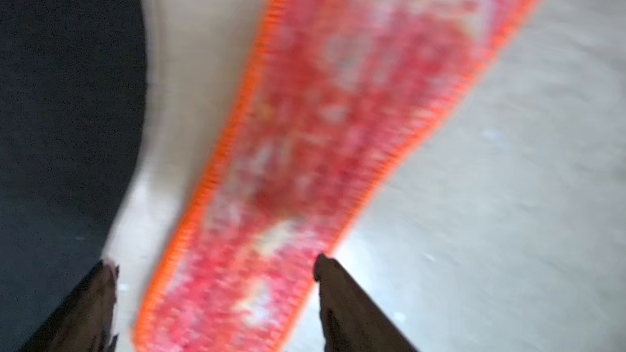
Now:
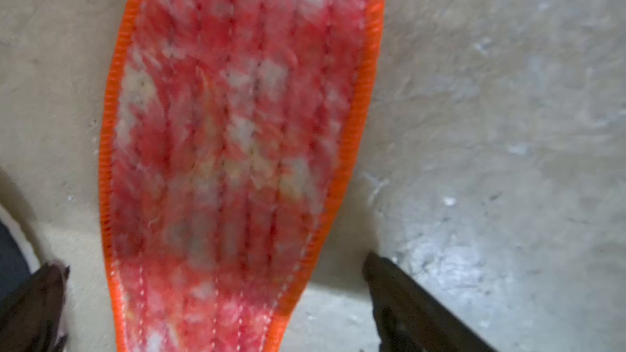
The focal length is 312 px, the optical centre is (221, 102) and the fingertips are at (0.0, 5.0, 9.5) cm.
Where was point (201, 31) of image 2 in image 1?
out of view
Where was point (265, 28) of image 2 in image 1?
out of view
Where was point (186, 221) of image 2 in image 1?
[352, 37]
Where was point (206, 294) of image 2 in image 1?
[335, 118]
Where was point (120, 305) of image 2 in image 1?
[245, 104]
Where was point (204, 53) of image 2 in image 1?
out of view
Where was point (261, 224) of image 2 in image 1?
[423, 57]
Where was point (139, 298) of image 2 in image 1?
[268, 102]
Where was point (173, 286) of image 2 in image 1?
[306, 101]
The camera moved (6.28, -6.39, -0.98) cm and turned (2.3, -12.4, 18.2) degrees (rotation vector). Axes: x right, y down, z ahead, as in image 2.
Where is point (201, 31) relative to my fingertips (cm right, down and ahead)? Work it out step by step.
Same point in image 1: out of view, so can't triangulate
Depth by eye: about 8.5 cm
Right of the camera = (x - centre x) * depth / focal length = (201 - 221) * 8.5 / 312 = -0.5 cm
Down from the camera = (y - centre y) * depth / focal length = (31 - 102) * 8.5 / 312 = -1.9 cm
From the fingertips = (right, down, depth) - fingertips = (-0.5, -1.9, 8.5) - (0.0, 5.0, 9.5) = (-0.5, -6.9, -1.0) cm
Between the fingers? no
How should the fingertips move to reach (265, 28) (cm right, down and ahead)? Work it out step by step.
Same point in image 1: out of view, so can't triangulate
Depth by eye: about 8.2 cm
Right of the camera = (x - centre x) * depth / focal length = (265 - 221) * 8.2 / 312 = 1.2 cm
Down from the camera = (y - centre y) * depth / focal length = (28 - 102) * 8.2 / 312 = -1.9 cm
From the fingertips = (right, down, depth) - fingertips = (1.2, -1.9, 8.2) - (0.0, 5.0, 9.5) = (1.2, -6.9, -1.3) cm
Between the fingers? no
